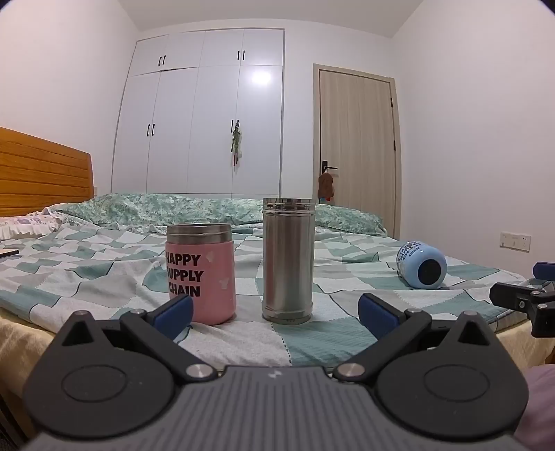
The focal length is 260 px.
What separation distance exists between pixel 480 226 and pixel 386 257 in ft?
4.38

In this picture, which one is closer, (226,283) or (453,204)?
(226,283)

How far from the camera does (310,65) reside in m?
2.29

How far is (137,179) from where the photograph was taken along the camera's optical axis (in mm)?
2277

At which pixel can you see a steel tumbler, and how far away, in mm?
(288, 260), 290 mm

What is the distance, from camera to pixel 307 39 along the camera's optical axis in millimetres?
2259

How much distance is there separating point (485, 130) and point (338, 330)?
185.8 cm

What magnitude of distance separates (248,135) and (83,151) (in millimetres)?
1560

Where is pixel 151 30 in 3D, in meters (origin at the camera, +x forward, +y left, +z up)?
(2.121, 1.520, 2.420)

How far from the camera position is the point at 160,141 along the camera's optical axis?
7.424 ft

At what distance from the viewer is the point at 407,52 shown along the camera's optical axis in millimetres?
2032

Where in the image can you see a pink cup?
(201,272)

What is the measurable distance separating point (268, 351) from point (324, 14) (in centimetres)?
317.5

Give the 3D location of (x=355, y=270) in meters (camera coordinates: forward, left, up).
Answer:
(0.553, -0.172, -0.086)

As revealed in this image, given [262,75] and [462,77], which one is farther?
[262,75]

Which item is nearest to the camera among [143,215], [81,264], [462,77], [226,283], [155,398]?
[155,398]

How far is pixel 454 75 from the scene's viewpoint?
4.689 ft

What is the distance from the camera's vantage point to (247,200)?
1.28 meters

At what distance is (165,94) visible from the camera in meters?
2.22
